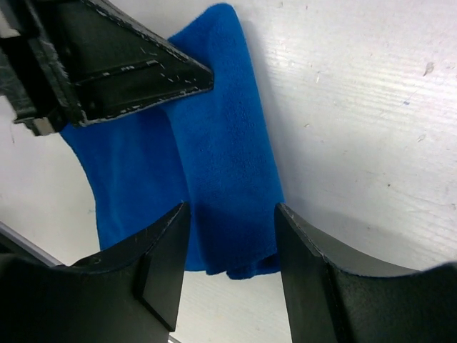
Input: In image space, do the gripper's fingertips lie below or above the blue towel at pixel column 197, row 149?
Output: below
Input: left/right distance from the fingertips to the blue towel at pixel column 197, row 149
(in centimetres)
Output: 2.2 to the left
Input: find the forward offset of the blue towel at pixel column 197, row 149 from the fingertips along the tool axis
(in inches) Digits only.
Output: 1.7
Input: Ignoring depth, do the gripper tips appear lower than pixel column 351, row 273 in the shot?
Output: no
